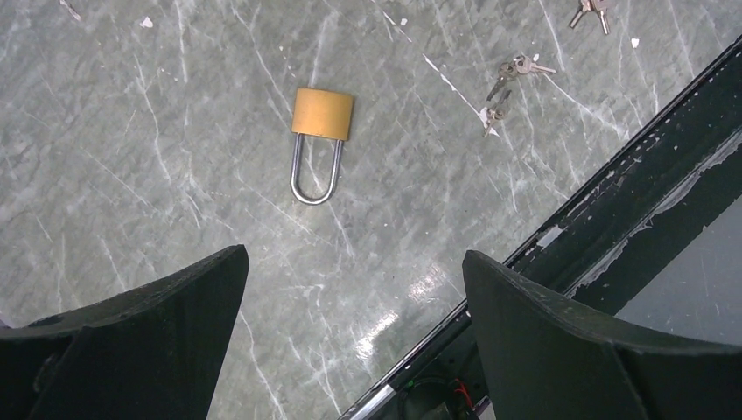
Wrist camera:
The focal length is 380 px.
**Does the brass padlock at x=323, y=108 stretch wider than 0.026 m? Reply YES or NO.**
YES.

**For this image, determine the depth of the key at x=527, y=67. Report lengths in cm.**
Roughly 38.9 cm.

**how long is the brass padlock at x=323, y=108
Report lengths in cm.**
That's around 11.4 cm.

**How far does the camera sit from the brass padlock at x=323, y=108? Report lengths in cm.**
Maybe 37.1 cm.

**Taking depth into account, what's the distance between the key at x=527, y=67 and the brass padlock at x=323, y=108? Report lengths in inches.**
8.5 in or so.

